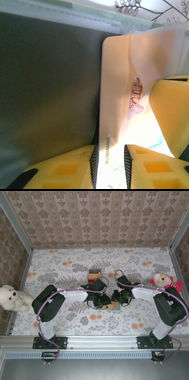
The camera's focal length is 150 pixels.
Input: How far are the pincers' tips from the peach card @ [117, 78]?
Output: approx. 4.5cm
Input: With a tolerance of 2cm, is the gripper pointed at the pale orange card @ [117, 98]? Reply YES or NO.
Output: NO
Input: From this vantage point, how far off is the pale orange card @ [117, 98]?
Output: approx. 8.3cm
